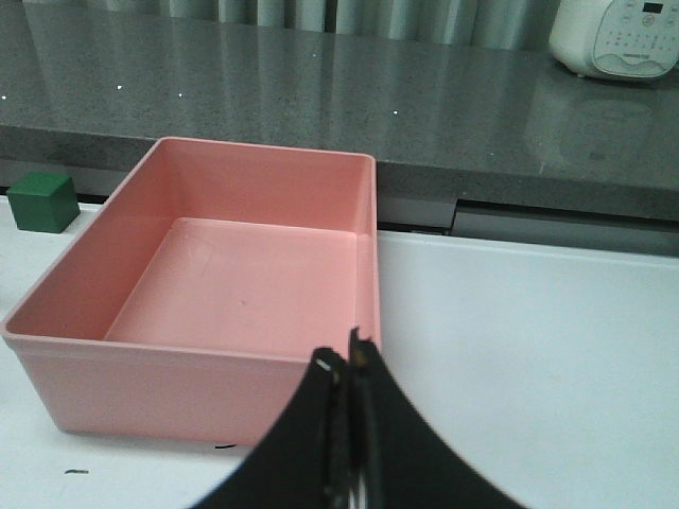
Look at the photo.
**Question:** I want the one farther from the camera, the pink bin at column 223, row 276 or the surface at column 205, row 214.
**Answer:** The surface at column 205, row 214

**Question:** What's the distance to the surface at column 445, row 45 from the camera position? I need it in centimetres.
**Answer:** About 108.8 cm

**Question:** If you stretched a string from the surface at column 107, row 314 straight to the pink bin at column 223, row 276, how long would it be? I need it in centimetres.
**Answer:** About 11.8 cm

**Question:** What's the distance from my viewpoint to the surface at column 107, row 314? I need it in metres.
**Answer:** About 0.458 m

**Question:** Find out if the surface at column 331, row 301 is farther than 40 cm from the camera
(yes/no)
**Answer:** Yes

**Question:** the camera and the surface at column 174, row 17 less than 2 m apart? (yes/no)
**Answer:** Yes

